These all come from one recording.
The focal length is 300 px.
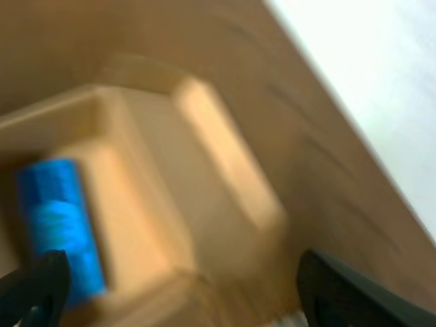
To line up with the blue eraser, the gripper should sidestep left.
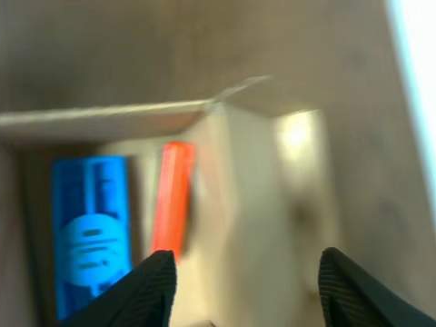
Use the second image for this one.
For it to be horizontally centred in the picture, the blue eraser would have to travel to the right.
